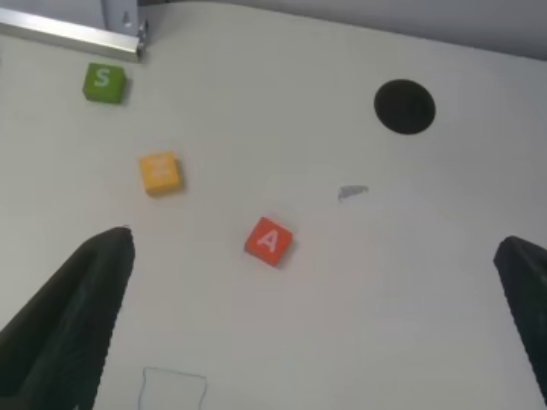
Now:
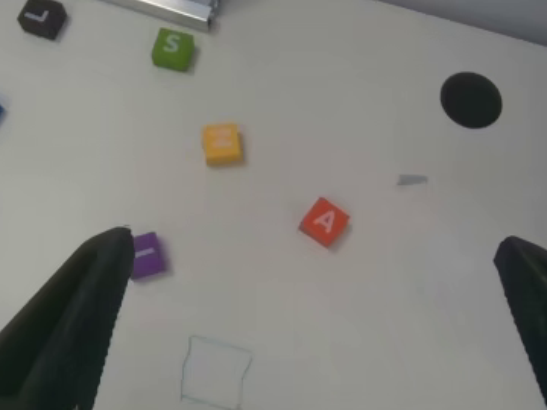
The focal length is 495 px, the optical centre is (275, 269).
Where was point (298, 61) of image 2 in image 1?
[231, 83]
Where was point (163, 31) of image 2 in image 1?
[92, 65]
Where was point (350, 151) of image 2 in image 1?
[289, 168]
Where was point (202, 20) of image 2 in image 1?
[131, 51]
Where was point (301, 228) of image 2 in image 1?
[246, 250]
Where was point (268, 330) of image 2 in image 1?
[221, 354]
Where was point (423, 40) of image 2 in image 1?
[352, 52]
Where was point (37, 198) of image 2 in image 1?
out of view
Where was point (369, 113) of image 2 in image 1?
[305, 128]
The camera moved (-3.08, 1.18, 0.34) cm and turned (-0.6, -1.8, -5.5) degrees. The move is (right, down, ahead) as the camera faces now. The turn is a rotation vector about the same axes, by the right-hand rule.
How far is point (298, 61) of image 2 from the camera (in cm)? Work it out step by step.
In image 1: (231, 83)
Lens distortion: small
Corrected for the turn = (231, 83) rotated by (0.6, 1.8, 5.5) degrees = (265, 75)
Disparity in x = 265 − 298 = -33 px
Pixels from centre = 265 − 275 = -10 px
Depth = (focal length × move right − pixels from centre × move ahead) / disparity = (495 × (-3.08) − (-10) × 0.34) / (-33) = (-1524.6 − (-3.4)) / (-33) = -1521.2 / (-33) = 46.1 cm
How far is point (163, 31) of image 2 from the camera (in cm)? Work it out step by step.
In image 1: (92, 65)
Lens distortion: small
Corrected for the turn = (92, 65) rotated by (0.6, 1.8, 5.5) degrees = (129, 45)
Disparity in x = 129 − 163 = -34 px
Pixels from centre = 129 − 275 = -146 px
Depth = (focal length × move right − pixels from centre × move ahead) / disparity = (495 × (-3.08) − (-146) × 0.34) / (-34) = (-1524.6 − (-49.64)) / (-34) = -1474.96 / (-34) = 43.4 cm
